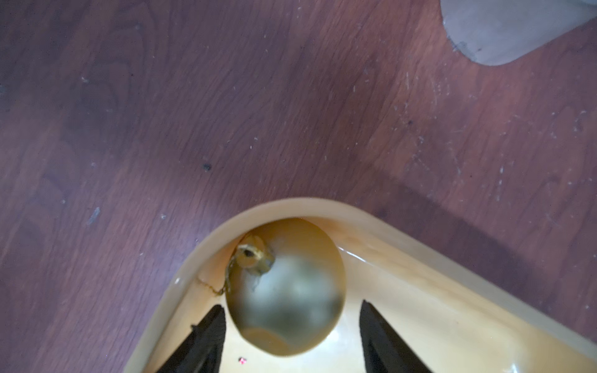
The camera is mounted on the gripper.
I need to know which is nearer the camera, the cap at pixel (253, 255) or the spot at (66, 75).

cap at pixel (253, 255)

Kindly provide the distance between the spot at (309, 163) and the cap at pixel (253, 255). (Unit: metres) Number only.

0.072

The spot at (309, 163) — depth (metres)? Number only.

0.135

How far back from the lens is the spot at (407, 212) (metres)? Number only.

0.142

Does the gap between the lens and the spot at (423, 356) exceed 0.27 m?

Nope

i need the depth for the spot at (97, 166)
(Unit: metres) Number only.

0.124

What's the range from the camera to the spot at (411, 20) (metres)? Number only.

0.139

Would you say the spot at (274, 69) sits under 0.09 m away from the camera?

Nope

